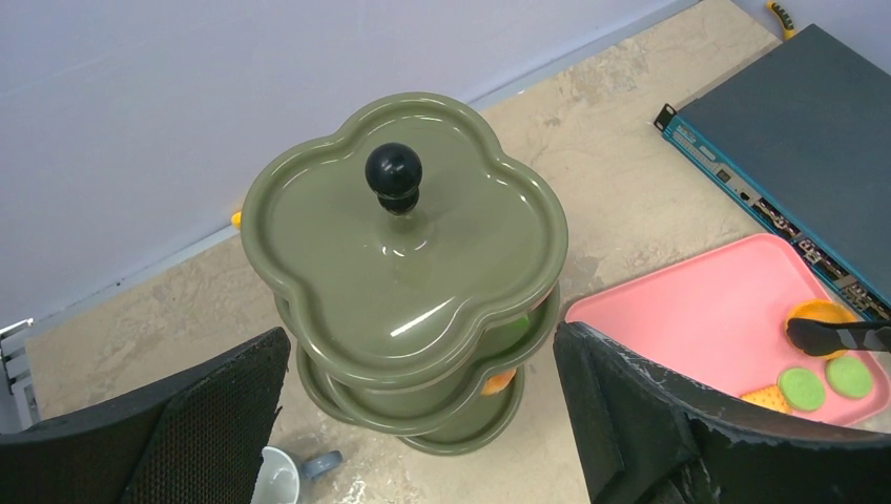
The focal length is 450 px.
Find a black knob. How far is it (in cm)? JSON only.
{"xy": [394, 162], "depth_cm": 22.6}
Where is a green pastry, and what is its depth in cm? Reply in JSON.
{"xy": [849, 377], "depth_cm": 48.7}
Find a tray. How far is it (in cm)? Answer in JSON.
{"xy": [697, 315], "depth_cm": 51.8}
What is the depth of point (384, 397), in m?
0.355
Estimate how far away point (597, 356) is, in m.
0.112
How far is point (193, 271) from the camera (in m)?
0.543
